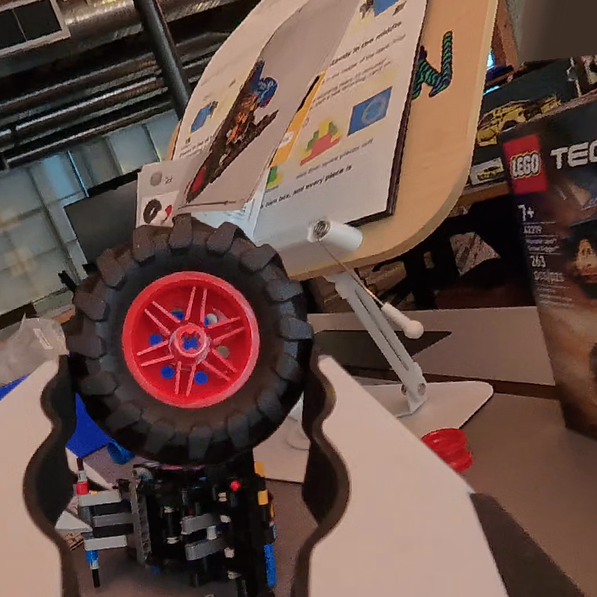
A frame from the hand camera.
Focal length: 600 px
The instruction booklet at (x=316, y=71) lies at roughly 344 millimetres from the camera.
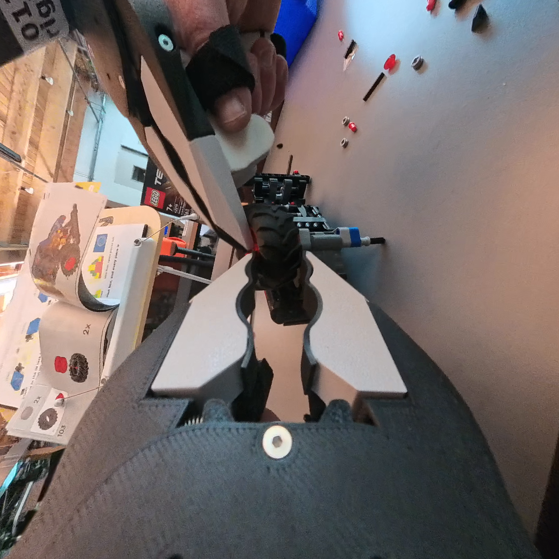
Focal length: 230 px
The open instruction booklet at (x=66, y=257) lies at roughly 278 millimetres from the camera.
